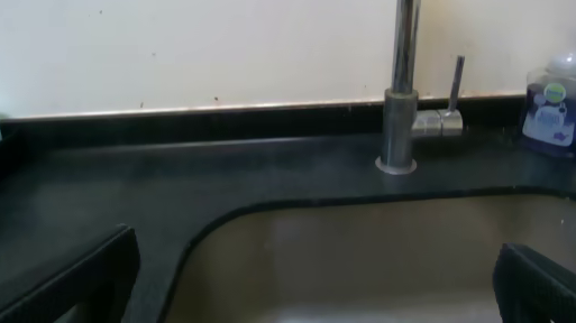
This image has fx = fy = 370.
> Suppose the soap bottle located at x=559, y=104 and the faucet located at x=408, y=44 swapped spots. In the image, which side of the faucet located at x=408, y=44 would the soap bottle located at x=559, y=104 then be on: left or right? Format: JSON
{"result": "left"}
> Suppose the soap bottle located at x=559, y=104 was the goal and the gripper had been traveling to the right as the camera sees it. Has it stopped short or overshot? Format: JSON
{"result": "stopped short"}
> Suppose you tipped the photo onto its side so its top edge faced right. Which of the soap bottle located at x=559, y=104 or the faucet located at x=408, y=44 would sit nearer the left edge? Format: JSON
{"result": "the soap bottle"}
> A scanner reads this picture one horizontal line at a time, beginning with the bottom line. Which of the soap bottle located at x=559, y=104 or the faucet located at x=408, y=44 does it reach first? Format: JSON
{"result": "the soap bottle"}
